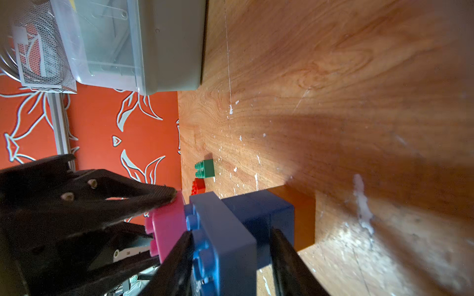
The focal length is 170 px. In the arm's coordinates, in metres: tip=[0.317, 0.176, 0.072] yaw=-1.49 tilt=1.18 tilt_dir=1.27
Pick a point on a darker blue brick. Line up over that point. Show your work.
Darker blue brick: at (258, 212)
Going straight down, the gripper lands at: (290, 221)
Gap right in the image ≈ 0.001 m
Gap up in the image ≈ 0.012 m
Image right, in the arm's axes = (cos(yaw), sin(yaw)) = (cos(-1.49), sin(-1.49)) = (0.081, -0.997)
Image up, in the arm's axes = (-sin(yaw), cos(yaw)) = (0.997, 0.081)
Move = gap right × image right + gap up × image up = 0.001 × (0.081, -0.997) + 0.012 × (0.997, 0.081) = (0.012, 0.000) m
New position = tip + move = (0.317, 0.176) + (0.012, 0.000) = (0.329, 0.176) m
Length of the move = √(0.012² + 0.000²) = 0.012 m
Lined up before the move (within 0.02 m)? 0.012 < 0.02, so yes
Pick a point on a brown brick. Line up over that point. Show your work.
Brown brick: at (304, 218)
Going straight down, the gripper lands at: (290, 221)
Gap right in the image ≈ 0.004 m
Gap up in the image ≈ 0.004 m
Image right, in the arm's axes = (cos(yaw), sin(yaw)) = (cos(-1.49), sin(-1.49)) = (0.081, -0.997)
Image up, in the arm's axes = (-sin(yaw), cos(yaw)) = (0.997, 0.081)
Move = gap right × image right + gap up × image up = 0.004 × (0.081, -0.997) + 0.004 × (0.997, 0.081) = (0.004, -0.004) m
New position = tip + move = (0.317, 0.176) + (0.004, -0.004) = (0.321, 0.172) m
Length of the move = √(0.004² + (-0.004)²) = 0.006 m
Lined up before the move (within 0.02 m)? 0.006 < 0.02, so yes
